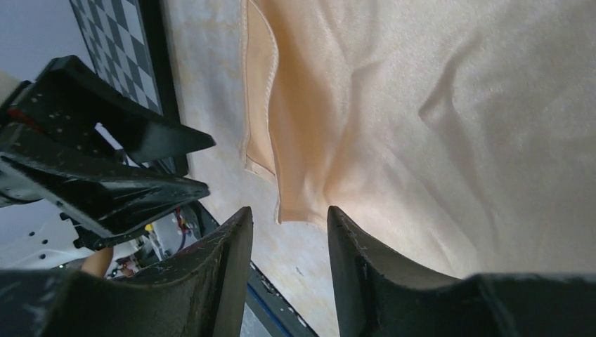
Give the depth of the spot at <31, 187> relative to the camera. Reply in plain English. The spot at <31, 187> has a depth from the camera of 18.2 centimeters.
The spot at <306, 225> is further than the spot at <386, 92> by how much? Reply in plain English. Relative to the camera, the spot at <306, 225> is deeper than the spot at <386, 92> by 10.5 centimeters.
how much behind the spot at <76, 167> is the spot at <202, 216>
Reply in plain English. In this image, the spot at <202, 216> is behind the spot at <76, 167> by roughly 28.9 centimeters.
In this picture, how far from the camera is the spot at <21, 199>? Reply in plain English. From the lens, the spot at <21, 199> is about 21.8 centimeters away.
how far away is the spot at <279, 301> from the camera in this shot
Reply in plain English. The spot at <279, 301> lies at roughly 36.7 centimeters from the camera.
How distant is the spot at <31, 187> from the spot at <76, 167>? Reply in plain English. Taking depth into account, the spot at <76, 167> and the spot at <31, 187> are 2.9 centimeters apart.
